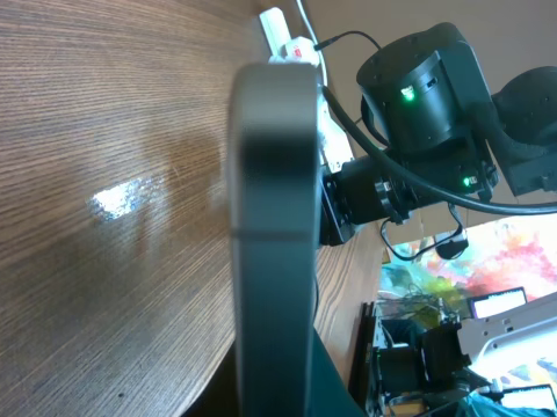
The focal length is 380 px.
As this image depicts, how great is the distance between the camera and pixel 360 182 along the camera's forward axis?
0.298m

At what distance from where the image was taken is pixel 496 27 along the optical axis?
2.619 ft

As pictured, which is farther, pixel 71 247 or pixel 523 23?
pixel 523 23

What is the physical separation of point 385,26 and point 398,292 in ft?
6.750

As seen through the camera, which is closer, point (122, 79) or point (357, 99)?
point (122, 79)

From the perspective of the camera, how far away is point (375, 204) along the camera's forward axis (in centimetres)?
29.9

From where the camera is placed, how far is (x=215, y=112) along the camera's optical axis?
36.4 centimetres

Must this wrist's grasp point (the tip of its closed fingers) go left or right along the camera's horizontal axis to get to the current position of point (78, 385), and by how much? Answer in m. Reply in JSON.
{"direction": "left", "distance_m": 0.094}

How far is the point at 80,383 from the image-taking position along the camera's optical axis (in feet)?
0.583

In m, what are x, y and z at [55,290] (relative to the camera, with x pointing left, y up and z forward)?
(0.107, -0.039, 0.179)

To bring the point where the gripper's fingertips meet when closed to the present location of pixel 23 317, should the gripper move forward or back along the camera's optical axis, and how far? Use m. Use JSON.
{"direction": "forward", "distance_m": 0.068}

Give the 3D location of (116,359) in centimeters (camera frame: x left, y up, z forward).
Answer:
(8.6, -8.1, 19.9)

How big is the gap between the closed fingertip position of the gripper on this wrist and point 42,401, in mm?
131

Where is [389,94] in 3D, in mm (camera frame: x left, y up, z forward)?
(-69, 72, 235)

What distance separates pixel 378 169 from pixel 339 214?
46mm

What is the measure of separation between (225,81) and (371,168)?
0.198m

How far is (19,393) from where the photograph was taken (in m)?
0.154

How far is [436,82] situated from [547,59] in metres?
0.774

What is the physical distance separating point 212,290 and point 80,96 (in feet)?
0.525

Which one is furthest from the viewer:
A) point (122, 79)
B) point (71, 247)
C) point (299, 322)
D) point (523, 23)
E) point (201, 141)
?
point (523, 23)

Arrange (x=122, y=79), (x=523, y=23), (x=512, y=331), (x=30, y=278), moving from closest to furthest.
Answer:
(x=30, y=278)
(x=122, y=79)
(x=512, y=331)
(x=523, y=23)

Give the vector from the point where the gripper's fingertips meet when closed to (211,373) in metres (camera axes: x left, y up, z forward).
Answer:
(0.046, -0.082, 0.167)

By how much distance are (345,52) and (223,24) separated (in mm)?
555

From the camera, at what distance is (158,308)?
0.234 meters

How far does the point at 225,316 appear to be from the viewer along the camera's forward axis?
11.63 inches

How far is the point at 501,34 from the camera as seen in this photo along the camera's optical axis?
799 mm

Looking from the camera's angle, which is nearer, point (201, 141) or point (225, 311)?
point (225, 311)
